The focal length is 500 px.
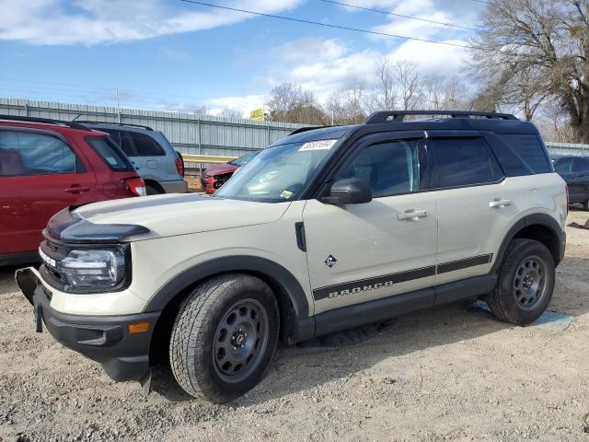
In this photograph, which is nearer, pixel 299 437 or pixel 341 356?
pixel 299 437

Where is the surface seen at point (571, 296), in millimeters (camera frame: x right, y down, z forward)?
(3070, 843, 5570)

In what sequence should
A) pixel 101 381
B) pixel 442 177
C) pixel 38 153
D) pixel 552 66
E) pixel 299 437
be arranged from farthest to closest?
pixel 552 66
pixel 38 153
pixel 442 177
pixel 101 381
pixel 299 437

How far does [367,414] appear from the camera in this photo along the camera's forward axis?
303 cm

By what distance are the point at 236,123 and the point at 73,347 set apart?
68.3ft

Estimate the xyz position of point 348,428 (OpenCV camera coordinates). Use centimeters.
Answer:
(31, 119, 288)

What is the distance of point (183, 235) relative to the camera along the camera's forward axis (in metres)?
2.93

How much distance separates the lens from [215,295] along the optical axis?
297 cm

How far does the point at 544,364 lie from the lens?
3.78 m

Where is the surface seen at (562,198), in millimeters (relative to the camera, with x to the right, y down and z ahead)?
(2600, -219, 4863)

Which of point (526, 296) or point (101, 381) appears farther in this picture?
point (526, 296)

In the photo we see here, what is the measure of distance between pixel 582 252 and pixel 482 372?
5517 millimetres

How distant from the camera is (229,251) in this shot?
3.04m

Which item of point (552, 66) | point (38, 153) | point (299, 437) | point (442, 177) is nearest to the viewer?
point (299, 437)

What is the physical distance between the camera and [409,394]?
3287 mm

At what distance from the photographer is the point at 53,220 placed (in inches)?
138

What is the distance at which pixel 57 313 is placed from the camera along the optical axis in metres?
2.87

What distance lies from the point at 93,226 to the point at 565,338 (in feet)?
12.8

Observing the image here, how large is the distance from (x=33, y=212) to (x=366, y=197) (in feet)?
12.3

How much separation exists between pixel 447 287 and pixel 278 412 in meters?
1.84

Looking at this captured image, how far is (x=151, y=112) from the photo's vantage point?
21078 mm

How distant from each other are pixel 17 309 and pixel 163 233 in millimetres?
2792

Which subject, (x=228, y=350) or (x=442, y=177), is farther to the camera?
(x=442, y=177)
